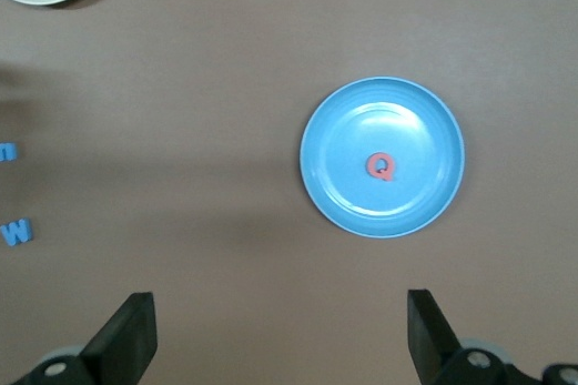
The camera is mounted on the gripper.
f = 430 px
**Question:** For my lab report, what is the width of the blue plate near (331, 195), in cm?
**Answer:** 19.9

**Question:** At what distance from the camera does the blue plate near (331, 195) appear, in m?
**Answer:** 0.544

